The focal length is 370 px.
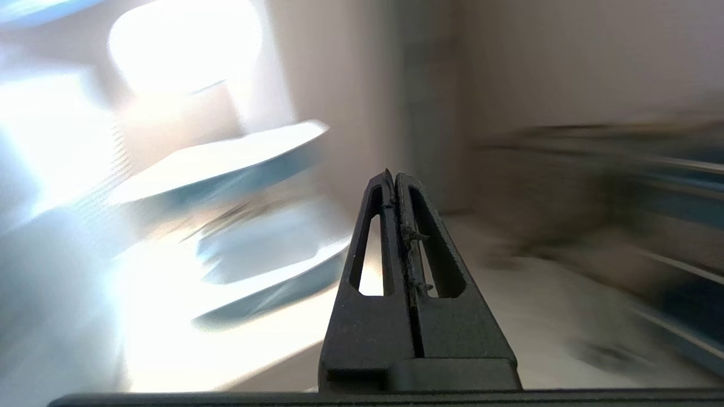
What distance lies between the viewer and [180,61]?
785 millimetres

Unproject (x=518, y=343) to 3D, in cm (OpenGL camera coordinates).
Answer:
(67.8, -60.5, -160.8)

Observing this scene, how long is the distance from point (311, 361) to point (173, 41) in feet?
2.29

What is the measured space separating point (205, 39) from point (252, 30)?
0.12m

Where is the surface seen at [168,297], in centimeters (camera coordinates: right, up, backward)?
(-35.0, -16.6, -66.1)

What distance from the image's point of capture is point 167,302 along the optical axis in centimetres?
66.0

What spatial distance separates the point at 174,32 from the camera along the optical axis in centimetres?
76.7

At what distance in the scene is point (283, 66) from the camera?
1097mm

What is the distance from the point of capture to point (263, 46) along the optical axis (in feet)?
3.18

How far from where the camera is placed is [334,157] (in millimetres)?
1208

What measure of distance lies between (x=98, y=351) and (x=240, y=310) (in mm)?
211

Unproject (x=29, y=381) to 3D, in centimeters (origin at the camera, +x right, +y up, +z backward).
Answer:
(-44.0, -23.2, -48.4)

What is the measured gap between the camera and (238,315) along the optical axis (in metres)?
0.64

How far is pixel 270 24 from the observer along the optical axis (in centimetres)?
106.1

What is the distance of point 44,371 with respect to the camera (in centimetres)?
49.5
